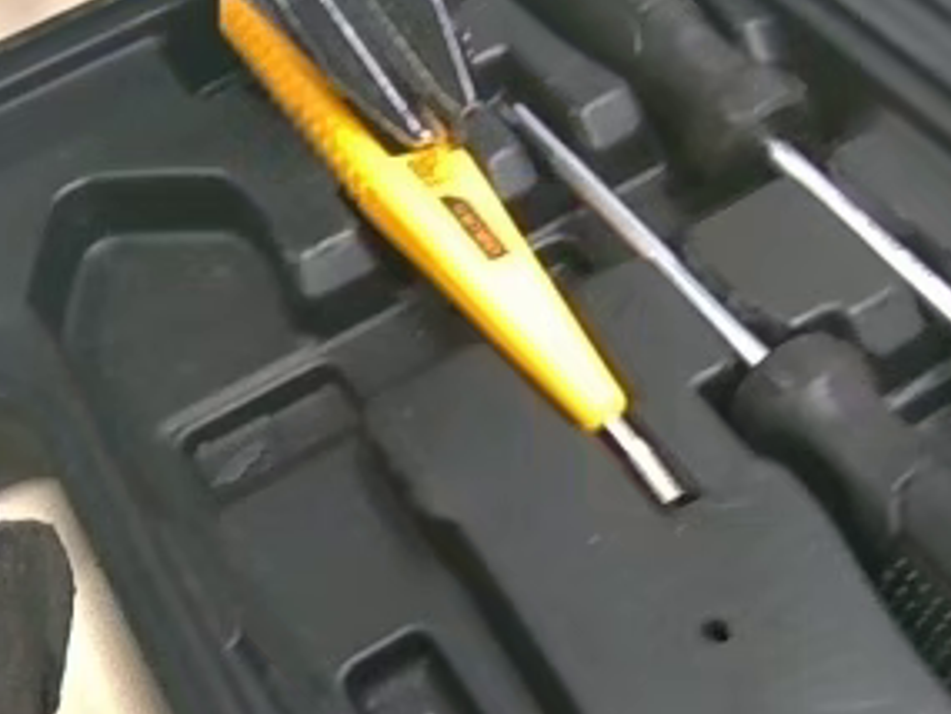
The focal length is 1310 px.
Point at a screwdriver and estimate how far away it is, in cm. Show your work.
Pixel: (428, 198)
Edge pixels: (425, 275), (498, 202)
Size in pixels = sqrt((498 - 425)^2 + (275 - 202)^2) = 103 px
True size ≈ 1.6 cm
Depth = focal length * true size / size in pixels = 1310 * 1.6 / 103 = 20.3 cm
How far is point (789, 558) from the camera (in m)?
0.159
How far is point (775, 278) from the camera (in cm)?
18.5
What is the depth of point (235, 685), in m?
0.156
